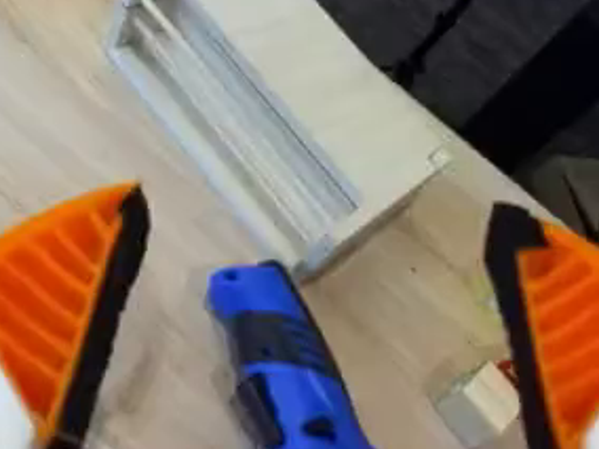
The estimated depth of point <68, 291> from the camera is 172 mm.
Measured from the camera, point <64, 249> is 179 mm away.
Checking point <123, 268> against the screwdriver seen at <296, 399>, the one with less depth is point <123, 268>.
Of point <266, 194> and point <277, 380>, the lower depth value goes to point <277, 380>.
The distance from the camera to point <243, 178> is 438 mm.
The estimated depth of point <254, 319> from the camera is 377 mm.
